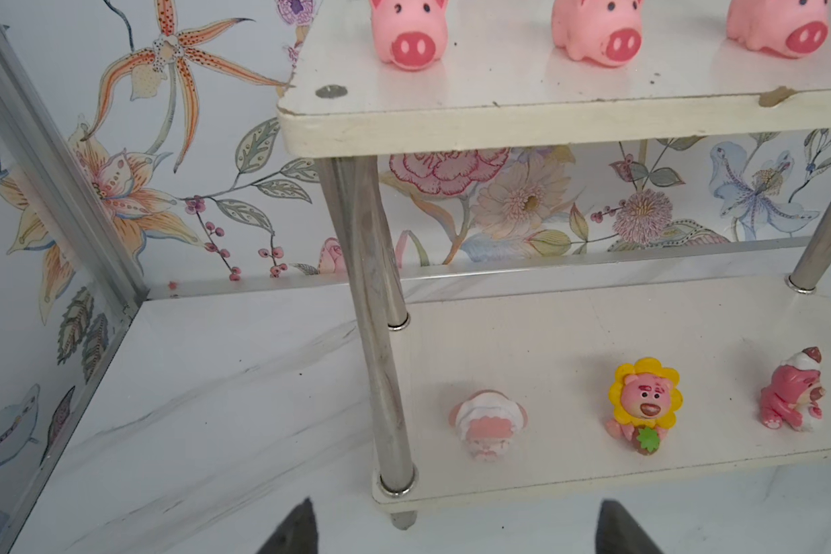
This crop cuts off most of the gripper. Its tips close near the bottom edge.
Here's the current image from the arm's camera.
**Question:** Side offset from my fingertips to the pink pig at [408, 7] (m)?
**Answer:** That's 0.019 m left.

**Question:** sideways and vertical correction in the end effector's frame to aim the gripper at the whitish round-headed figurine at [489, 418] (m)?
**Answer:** The sideways and vertical offset from the gripper's axis to the whitish round-headed figurine at [489, 418] is 0.022 m right and 0.152 m down.

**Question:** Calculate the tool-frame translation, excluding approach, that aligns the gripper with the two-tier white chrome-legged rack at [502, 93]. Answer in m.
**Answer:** It's 0.016 m right and 0.068 m up in the gripper's frame.

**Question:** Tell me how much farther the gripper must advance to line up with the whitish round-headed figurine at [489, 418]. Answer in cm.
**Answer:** 18.9 cm ahead.

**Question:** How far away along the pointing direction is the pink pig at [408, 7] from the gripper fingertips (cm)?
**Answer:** The pink pig at [408, 7] is 13.7 cm ahead.

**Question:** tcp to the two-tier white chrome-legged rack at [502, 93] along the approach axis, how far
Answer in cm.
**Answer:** Something like 11.6 cm.

